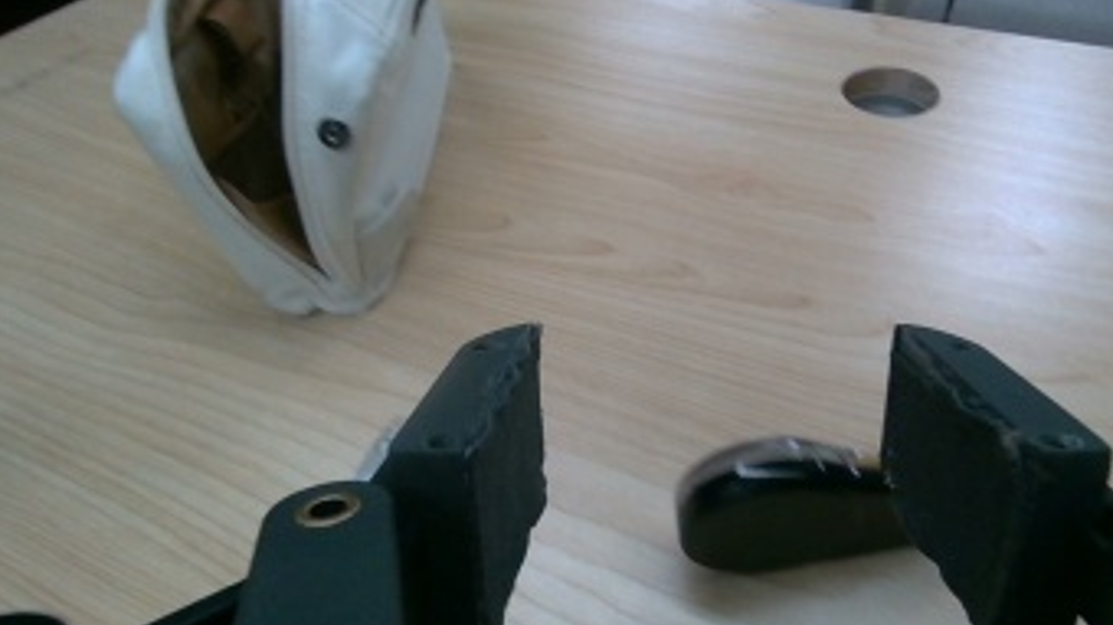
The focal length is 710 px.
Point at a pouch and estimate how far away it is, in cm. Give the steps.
Pixel: (227, 116)
Edge pixels: (132, 127), (437, 127)
Size in the image = 437 − 132 = 305 px
True size ≈ 10.7 cm
Distance = focal length × true size ÷ size in the image = 710 × 10.7 ÷ 305 = 24.9 cm
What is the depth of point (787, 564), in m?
0.20
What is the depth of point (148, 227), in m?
0.32
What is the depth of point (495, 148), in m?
0.35
